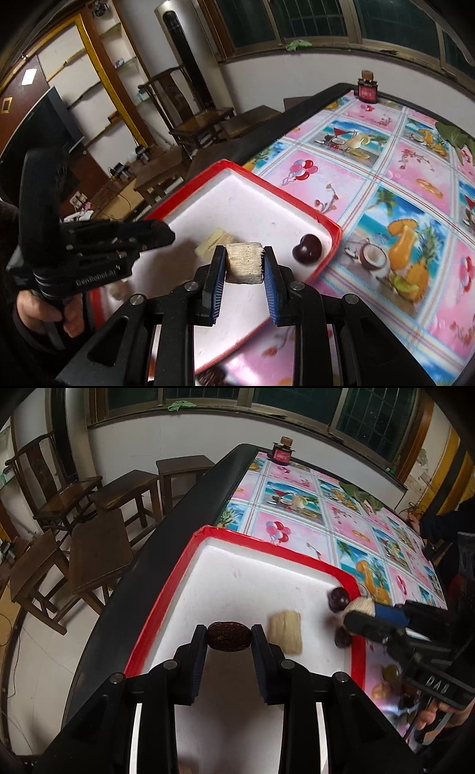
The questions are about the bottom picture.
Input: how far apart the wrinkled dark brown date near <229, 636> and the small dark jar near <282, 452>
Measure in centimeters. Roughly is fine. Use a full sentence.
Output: From the wrinkled dark brown date near <229, 636> to the small dark jar near <282, 452> it is 53 cm.
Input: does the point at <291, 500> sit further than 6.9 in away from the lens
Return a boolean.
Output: true
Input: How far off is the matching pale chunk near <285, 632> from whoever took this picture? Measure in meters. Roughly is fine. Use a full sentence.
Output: From where the picture was taken, the matching pale chunk near <285, 632> is about 0.14 m away.
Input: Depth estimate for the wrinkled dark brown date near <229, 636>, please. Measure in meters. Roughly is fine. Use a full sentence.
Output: The wrinkled dark brown date near <229, 636> lies at roughly 0.11 m from the camera.
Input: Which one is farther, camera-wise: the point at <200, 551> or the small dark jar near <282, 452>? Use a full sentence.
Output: Of the point at <200, 551> and the small dark jar near <282, 452>, the one with the larger depth is the small dark jar near <282, 452>.
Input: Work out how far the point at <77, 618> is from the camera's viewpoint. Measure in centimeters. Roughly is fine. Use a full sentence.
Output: The point at <77, 618> appears at a camera distance of 79 cm.
